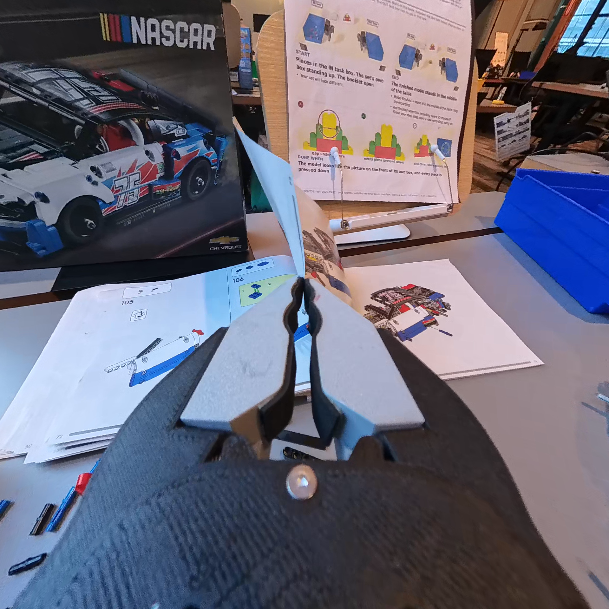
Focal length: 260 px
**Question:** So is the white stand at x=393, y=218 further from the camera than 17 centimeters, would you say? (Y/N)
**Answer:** Y

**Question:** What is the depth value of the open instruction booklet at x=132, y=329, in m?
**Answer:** Measured from the camera, the open instruction booklet at x=132, y=329 is 0.275 meters away.

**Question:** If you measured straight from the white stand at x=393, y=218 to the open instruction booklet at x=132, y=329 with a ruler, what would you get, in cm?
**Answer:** distance from the white stand at x=393, y=218 to the open instruction booklet at x=132, y=329 is roughly 35.8 centimeters

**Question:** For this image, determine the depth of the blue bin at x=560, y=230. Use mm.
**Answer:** The camera sees the blue bin at x=560, y=230 at a depth of 394 millimeters.

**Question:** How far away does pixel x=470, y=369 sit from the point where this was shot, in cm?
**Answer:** The range from the camera to pixel x=470, y=369 is 27.7 centimeters.

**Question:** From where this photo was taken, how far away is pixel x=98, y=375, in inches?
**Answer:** From where the picture was taken, pixel x=98, y=375 is about 9.2 inches away.

